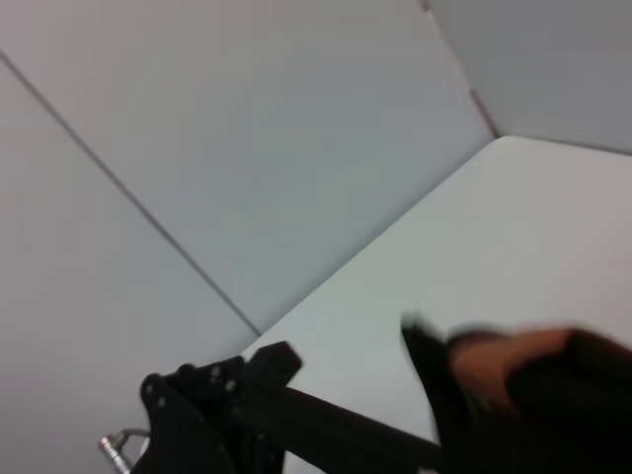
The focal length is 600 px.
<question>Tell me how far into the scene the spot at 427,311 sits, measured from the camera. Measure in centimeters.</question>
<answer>58.3</answer>
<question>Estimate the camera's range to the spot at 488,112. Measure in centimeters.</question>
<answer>76.1</answer>
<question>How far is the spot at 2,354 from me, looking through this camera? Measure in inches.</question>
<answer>25.9</answer>
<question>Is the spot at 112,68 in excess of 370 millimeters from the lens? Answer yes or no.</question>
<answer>Yes.</answer>
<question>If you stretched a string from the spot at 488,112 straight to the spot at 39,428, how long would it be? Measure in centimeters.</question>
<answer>65.9</answer>
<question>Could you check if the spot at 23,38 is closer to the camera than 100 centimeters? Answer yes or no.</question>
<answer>Yes.</answer>
